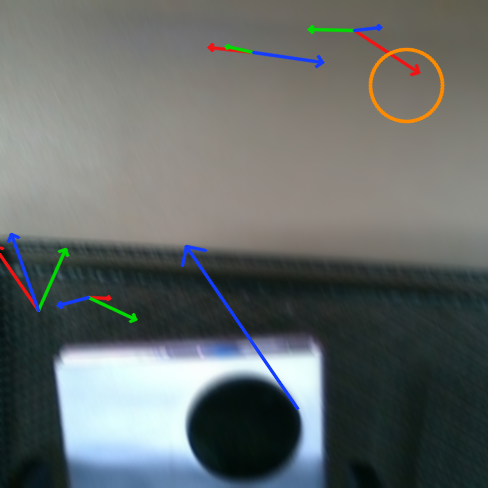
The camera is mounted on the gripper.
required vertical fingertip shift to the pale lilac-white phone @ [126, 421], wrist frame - up: 28 mm
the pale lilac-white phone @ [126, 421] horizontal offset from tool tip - left: 18 mm
